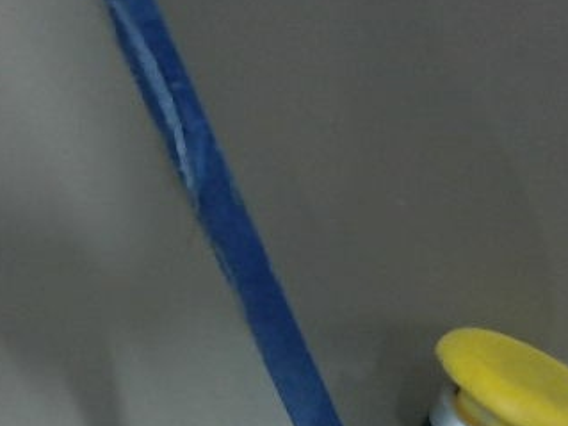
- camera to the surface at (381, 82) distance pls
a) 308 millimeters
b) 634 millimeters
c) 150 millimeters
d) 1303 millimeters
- c)
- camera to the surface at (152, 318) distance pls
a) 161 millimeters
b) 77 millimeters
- a)
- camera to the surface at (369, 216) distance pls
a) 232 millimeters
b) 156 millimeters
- b)
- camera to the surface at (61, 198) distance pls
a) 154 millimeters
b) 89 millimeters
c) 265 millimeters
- a)
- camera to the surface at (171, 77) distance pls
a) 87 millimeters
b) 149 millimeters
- b)
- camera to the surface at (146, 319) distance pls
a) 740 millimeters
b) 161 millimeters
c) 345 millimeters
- b)
